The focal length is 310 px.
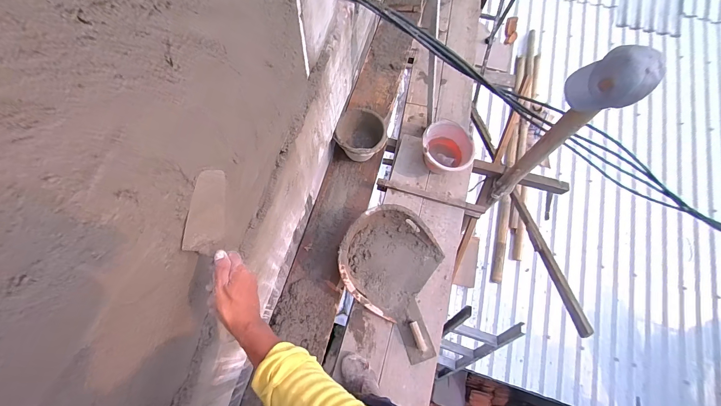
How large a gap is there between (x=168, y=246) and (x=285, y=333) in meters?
0.882

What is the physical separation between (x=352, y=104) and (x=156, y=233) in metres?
1.423

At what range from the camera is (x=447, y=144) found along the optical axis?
4.936ft

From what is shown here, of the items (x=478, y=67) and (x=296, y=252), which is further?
(x=478, y=67)

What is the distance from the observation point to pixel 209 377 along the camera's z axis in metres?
0.723

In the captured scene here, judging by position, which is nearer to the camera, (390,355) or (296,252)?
(390,355)

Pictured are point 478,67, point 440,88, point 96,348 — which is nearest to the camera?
point 96,348

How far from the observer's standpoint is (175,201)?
17.84 inches

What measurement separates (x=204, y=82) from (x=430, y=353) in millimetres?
1225

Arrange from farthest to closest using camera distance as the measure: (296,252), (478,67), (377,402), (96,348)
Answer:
(478,67) > (296,252) > (377,402) > (96,348)

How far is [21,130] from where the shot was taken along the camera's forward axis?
9.75 inches

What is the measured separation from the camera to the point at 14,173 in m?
0.253

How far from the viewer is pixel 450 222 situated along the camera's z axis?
147.7cm

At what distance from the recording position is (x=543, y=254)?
1392 millimetres

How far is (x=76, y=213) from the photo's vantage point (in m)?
0.311

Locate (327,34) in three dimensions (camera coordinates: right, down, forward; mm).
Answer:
(-109, -548, 1003)

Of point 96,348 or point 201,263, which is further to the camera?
point 201,263

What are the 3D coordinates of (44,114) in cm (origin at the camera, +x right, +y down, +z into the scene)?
(-26.7, -7.4, 26.0)

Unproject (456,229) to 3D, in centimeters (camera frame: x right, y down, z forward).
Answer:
(45.8, 12.6, 146.1)

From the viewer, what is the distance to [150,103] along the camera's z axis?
0.364 metres

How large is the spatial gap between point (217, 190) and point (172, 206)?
3.83 inches

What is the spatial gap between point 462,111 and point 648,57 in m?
0.876

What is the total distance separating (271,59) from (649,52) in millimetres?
1107
